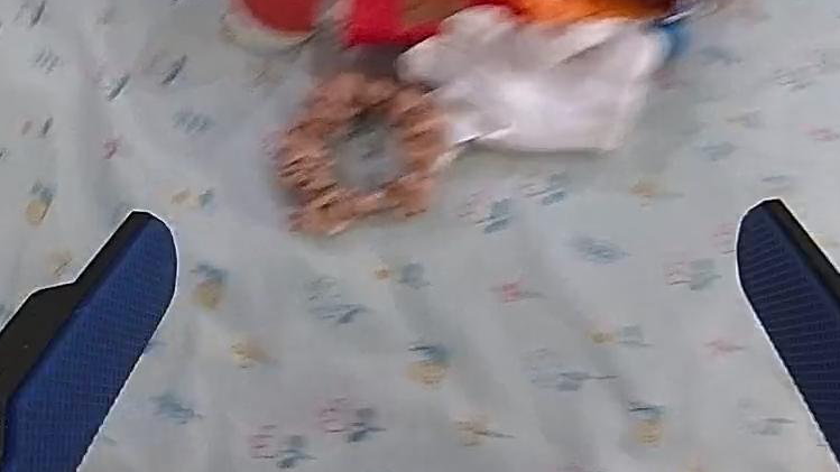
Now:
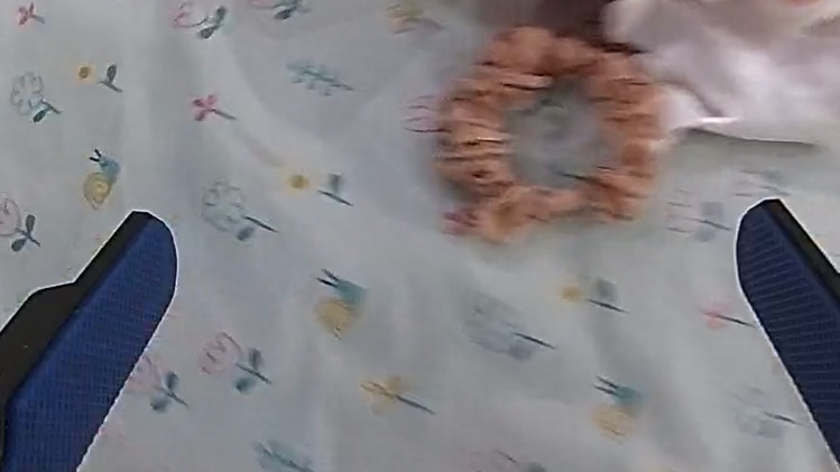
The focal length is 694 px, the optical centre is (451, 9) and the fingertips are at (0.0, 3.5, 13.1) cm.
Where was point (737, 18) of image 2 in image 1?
[510, 54]
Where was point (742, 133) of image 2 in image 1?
[519, 145]
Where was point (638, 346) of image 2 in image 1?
[442, 315]
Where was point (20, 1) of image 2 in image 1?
out of view
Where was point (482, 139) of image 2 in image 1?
[304, 157]
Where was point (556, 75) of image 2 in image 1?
[366, 109]
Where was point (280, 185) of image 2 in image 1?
[168, 201]
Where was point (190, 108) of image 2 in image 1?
[102, 149]
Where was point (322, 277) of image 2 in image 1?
[198, 268]
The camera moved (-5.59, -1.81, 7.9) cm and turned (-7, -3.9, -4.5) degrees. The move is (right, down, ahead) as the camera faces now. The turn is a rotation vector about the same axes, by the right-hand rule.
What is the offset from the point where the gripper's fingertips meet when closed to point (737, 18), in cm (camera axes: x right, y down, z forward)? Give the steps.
Same point in image 1: (510, 54)
Lens distortion: too large to triangulate
Depth ≈ 23.3 cm
Right of the camera ≈ 10.2 cm
Down from the camera ≈ 0.3 cm
From the fingertips = (right, down, depth) - fingertips = (10.2, 0.3, 23.3) - (0.0, 3.5, 13.1) = (10.2, -3.2, 10.2) cm
Between the fingers? no
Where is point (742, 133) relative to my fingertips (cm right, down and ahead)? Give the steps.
Same point in image 1: (519, 145)
Lens distortion: too large to triangulate
Depth ≈ 23.4 cm
Right of the camera ≈ 10.6 cm
Down from the camera ≈ 4.5 cm
From the fingertips = (right, down, depth) - fingertips = (10.6, 4.5, 23.4) - (0.0, 3.5, 13.1) = (10.6, 1.0, 10.3) cm
Between the fingers? no
